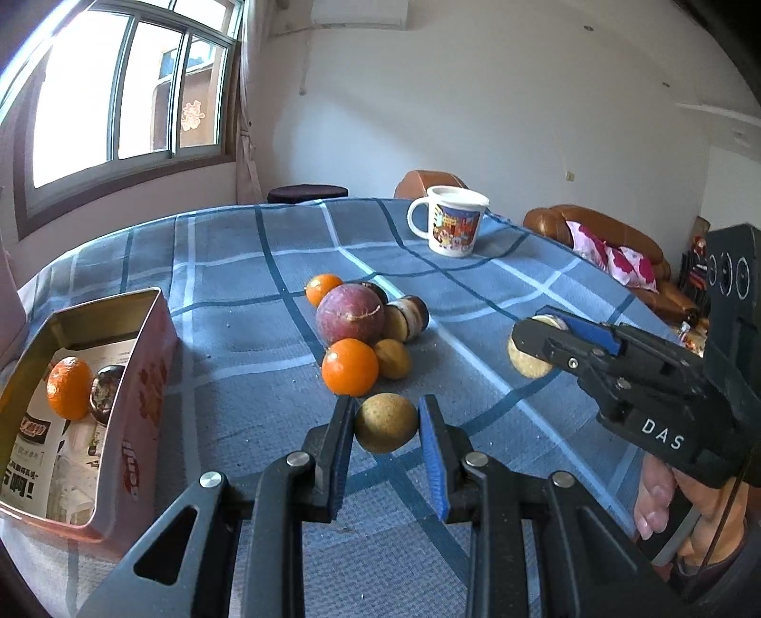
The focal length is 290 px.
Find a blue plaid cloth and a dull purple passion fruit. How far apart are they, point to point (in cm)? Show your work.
Blue plaid cloth: at (238, 266), depth ≈ 32.3 cm
Dull purple passion fruit: at (350, 314), depth ≈ 19.7 cm
Offset across the image ≈ 16.8 cm
Depth offset = 32.3 − 19.7 = 12.6 cm
Distance = √(offset across the image² + depth offset²) = √(16.8² + 12.6²) = 21.0 cm
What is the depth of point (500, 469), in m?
0.07
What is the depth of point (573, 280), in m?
0.34
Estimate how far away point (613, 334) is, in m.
0.14
